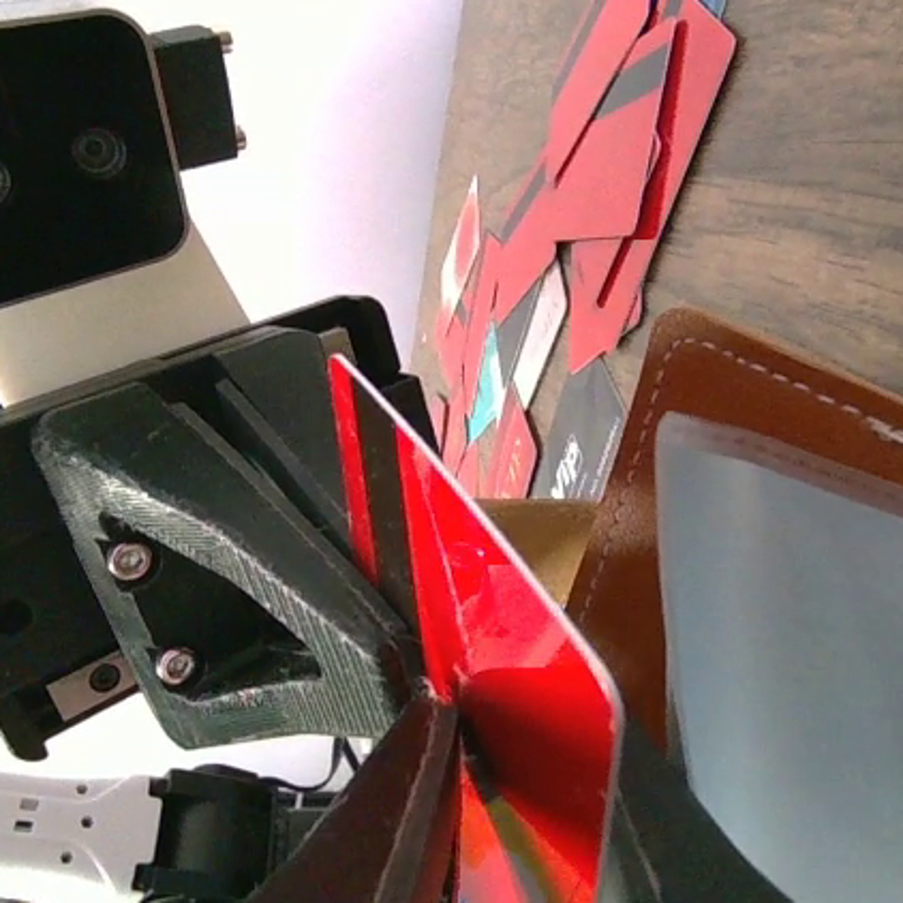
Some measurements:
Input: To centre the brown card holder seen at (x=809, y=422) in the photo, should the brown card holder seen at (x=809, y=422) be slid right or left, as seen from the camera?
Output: left
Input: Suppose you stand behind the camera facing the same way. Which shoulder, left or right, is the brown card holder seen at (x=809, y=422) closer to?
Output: right
